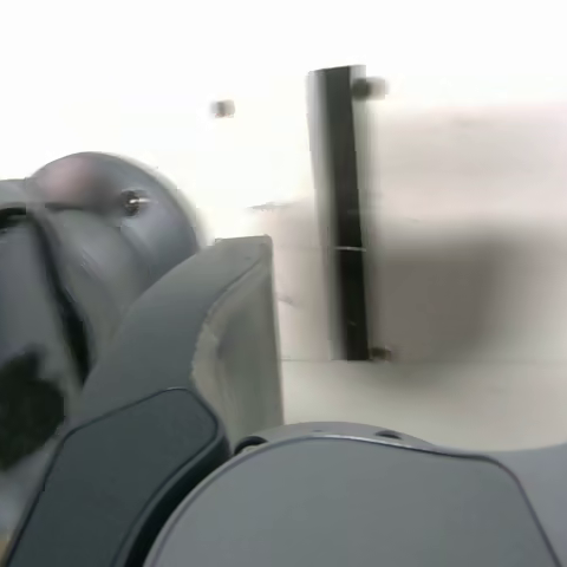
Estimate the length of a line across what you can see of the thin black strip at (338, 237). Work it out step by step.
Real size ≈ 14.8 cm
Edge pixels: (329, 68), (346, 359)
Size in the image = √((346 − 329)² + (359 − 68)²) = 291 px
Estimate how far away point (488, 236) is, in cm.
21.0
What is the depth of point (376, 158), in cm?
20.3
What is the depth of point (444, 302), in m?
0.23
